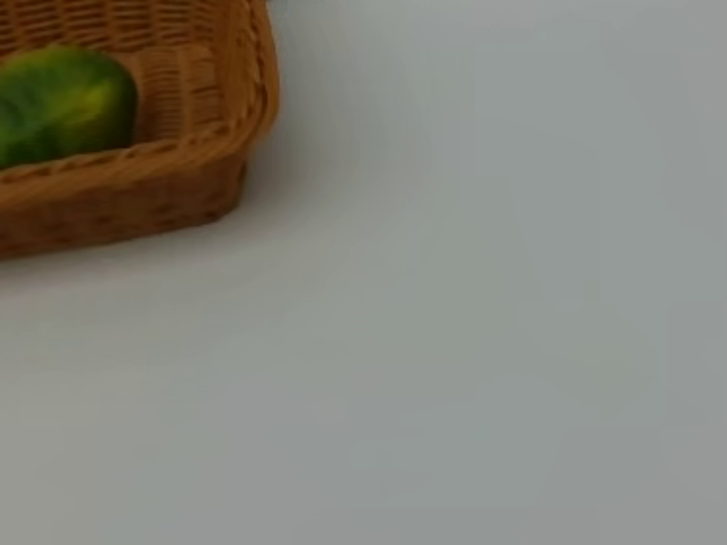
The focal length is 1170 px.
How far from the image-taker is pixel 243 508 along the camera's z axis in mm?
443

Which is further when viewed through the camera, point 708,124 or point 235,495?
point 708,124

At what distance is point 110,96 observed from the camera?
54.3 centimetres

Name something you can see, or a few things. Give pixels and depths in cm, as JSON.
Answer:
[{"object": "tan basket", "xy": [20, 219], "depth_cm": 52.0}]

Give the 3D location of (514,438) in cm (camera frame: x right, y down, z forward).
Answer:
(5.8, 6.4, 45.3)

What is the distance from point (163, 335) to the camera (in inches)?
20.15

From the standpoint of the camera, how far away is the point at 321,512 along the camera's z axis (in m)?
0.439

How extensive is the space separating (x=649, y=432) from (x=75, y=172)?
255mm

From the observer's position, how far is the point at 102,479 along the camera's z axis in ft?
1.511

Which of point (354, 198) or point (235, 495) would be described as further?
point (354, 198)

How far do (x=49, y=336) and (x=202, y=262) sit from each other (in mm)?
75

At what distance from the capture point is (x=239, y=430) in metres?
0.470

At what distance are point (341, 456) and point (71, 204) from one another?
0.168 m

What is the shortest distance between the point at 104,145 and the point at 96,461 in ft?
0.504

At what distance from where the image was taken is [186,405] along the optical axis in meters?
0.482

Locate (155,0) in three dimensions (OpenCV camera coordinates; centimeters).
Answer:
(-11.3, -14.7, 63.9)

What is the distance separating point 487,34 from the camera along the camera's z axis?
0.643 metres
